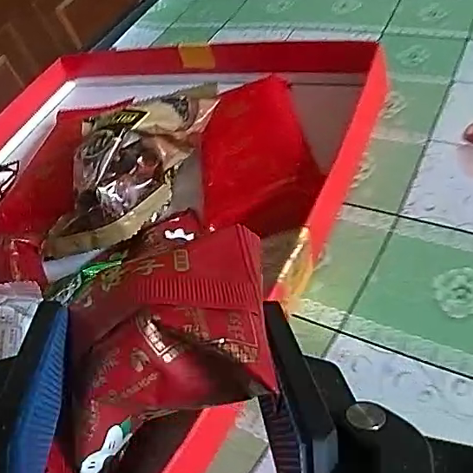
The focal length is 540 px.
The dark red snack packet at column 262, row 178 appears at a camera distance of 237 mm.
In reality, the dark red snack packet at column 262, row 178 is 53 mm wide.
